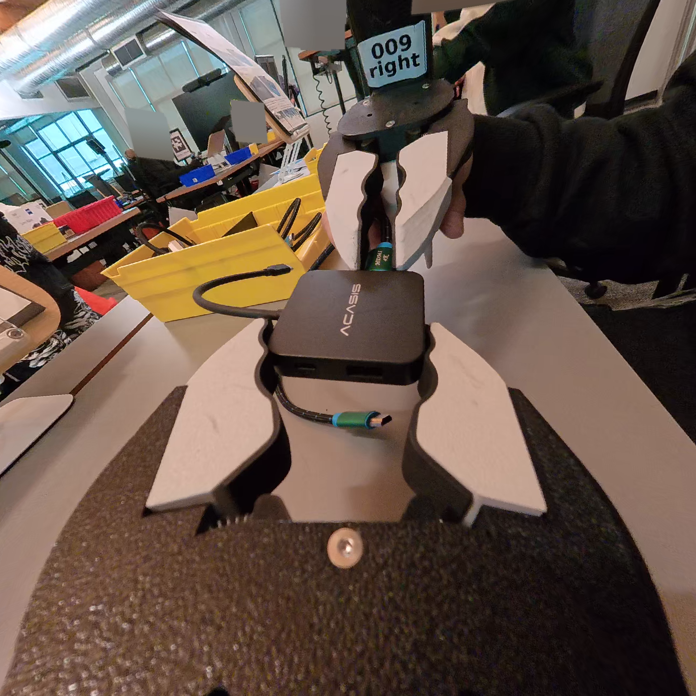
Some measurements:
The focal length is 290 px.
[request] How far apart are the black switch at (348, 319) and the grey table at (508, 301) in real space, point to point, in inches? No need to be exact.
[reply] 8
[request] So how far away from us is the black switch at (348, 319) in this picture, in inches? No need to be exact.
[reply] 5
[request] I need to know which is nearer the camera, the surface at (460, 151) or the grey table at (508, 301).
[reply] surface at (460, 151)
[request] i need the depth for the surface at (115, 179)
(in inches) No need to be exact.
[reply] 189
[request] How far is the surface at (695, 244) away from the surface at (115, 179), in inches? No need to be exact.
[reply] 263
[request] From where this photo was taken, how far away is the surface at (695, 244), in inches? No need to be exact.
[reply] 9
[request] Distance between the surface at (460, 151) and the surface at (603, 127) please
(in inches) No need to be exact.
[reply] 7
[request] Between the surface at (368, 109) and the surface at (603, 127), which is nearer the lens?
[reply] surface at (368, 109)
